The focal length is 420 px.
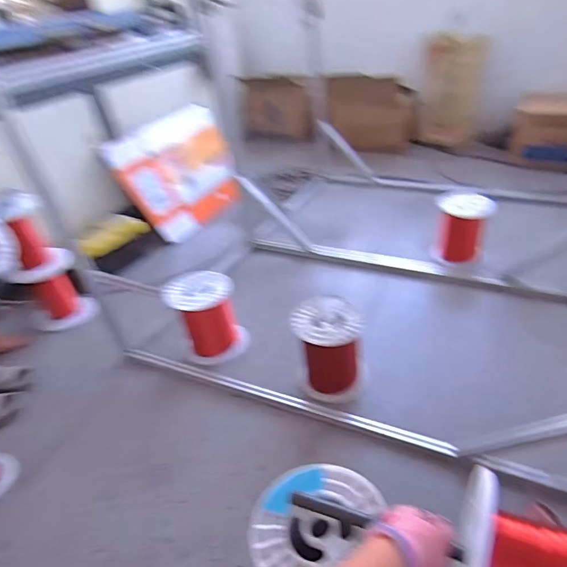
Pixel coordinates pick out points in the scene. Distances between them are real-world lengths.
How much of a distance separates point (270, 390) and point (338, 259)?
2.486 ft

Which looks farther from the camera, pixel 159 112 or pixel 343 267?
pixel 159 112

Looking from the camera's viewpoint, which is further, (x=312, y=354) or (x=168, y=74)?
(x=168, y=74)

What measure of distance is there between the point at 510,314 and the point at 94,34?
2116 mm

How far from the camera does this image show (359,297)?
179.9 cm

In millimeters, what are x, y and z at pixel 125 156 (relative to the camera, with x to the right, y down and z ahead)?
(-696, -549, 2104)

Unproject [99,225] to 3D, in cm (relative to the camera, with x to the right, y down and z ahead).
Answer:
(-77.9, -23.2, 198.1)

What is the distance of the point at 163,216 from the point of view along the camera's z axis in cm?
209.3

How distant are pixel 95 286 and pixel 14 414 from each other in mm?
446

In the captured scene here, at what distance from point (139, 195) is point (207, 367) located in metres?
0.971

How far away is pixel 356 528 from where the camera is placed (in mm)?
482

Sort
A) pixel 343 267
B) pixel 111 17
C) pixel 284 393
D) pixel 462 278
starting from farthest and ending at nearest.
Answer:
pixel 111 17
pixel 343 267
pixel 462 278
pixel 284 393

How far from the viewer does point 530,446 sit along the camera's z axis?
36.94 inches

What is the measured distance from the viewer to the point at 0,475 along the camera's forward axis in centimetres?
113.6

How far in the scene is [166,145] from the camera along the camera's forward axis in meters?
2.250

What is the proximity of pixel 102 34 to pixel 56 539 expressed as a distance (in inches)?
80.41

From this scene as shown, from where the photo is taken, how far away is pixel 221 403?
49.00 inches

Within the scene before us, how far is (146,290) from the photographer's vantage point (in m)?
1.498

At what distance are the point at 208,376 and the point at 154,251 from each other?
83.7cm

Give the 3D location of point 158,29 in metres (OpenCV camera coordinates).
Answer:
(-0.566, -1.172, 2.268)

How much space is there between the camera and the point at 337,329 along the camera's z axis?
113.5 centimetres

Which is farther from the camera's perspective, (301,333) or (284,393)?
(284,393)

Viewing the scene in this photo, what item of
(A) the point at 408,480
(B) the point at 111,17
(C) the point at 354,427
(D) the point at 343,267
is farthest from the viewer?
(B) the point at 111,17
